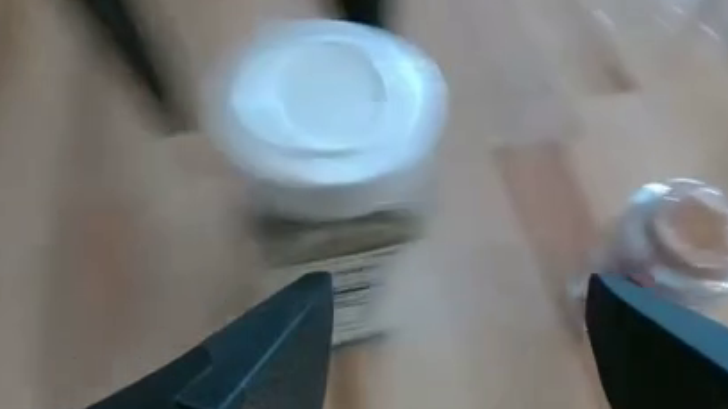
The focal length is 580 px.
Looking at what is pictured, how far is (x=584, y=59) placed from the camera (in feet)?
0.923

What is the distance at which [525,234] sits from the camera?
227 mm

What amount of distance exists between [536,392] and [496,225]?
0.065m

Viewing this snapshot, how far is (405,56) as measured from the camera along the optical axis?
12.4 centimetres

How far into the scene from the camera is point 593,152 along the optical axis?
9.87 inches

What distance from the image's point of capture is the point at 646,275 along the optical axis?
16.8cm

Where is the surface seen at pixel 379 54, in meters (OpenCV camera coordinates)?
(0.004, -0.032, 0.124)

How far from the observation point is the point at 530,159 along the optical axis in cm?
24.6

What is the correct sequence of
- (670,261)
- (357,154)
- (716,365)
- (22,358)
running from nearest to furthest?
1. (716,365)
2. (357,154)
3. (670,261)
4. (22,358)

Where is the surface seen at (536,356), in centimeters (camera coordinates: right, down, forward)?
(6.1, 5.4, 20.1)

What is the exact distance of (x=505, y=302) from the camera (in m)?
0.211

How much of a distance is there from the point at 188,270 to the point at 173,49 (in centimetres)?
11.2

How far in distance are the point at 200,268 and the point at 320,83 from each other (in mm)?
115

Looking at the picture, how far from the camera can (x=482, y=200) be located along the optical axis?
9.21 inches

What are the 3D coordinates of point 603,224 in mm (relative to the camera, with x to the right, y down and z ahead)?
(99, 8, 231)

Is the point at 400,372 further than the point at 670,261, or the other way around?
the point at 400,372

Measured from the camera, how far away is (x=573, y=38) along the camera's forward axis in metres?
0.289

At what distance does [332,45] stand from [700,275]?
0.400ft

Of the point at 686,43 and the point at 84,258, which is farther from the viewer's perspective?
the point at 686,43

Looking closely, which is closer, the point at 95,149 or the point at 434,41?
the point at 95,149

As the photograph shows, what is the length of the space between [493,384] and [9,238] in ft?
0.585

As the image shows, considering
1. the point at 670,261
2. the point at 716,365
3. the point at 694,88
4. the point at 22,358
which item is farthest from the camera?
the point at 694,88

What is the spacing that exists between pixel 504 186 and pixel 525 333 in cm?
6.3
